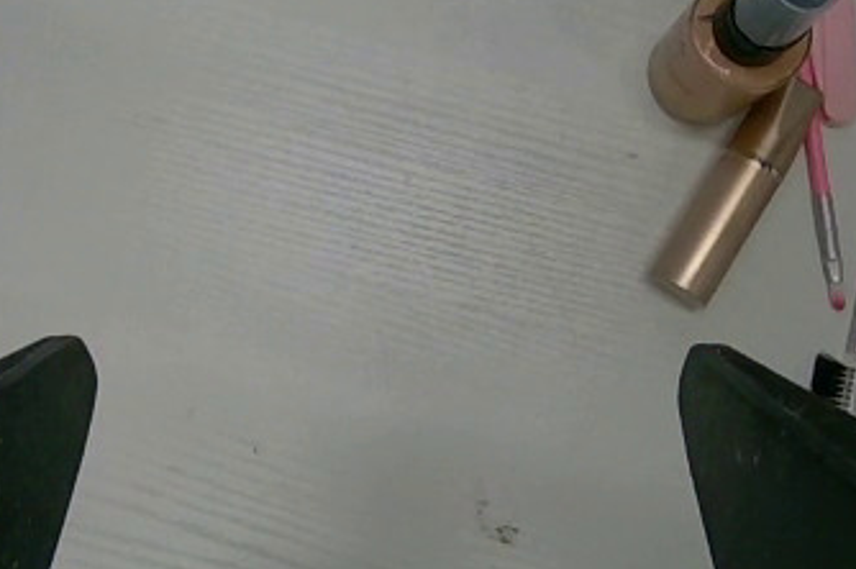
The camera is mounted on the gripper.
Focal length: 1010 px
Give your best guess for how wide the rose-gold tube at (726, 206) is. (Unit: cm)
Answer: Just about 2.0cm.
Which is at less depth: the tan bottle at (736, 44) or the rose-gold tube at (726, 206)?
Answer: The tan bottle is the nearer one.
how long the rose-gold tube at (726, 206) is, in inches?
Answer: Maybe 3.1in.
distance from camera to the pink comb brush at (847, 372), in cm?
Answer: That's 32.4cm.
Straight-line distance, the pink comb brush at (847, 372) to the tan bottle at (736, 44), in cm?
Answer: Approximately 12.1cm.
